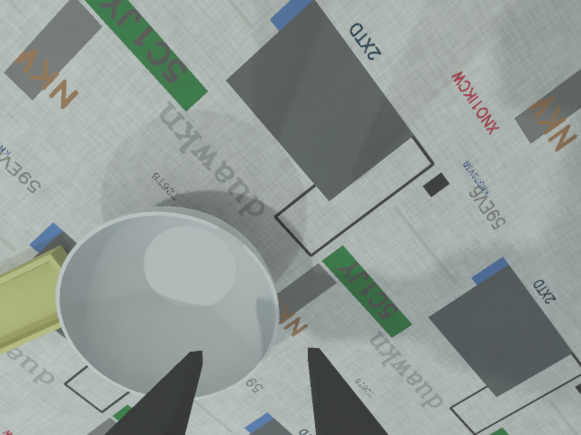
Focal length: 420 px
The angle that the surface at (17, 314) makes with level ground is 0 deg.
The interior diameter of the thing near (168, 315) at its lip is 9.4 cm.
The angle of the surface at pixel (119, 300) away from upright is 34 deg.
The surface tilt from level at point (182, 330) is 52 deg.
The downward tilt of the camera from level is 69 deg.
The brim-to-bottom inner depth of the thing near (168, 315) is 4.3 cm.
